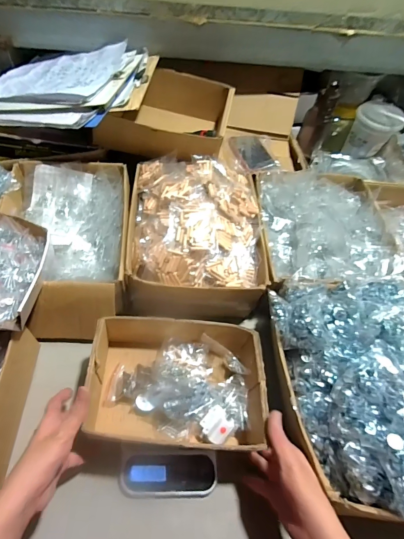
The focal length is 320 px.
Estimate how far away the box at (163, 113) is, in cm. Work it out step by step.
Edges: (92, 130), (225, 129)
Real size ≈ 31.2 cm
Size in the image = sqrt((225 - 92)^2 + (130 - 129)^2) = 133 px
Depth = focal length * real size / size in the image = 320 * 31.2 / 133 = 75.1 cm
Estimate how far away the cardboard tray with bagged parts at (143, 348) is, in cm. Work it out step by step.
Edges: (85, 383), (266, 383)
Real size ≈ 28.2 cm
Size in the image = 266 - 85 = 181 px
Depth = focal length * real size / size in the image = 320 * 28.2 / 181 = 49.9 cm
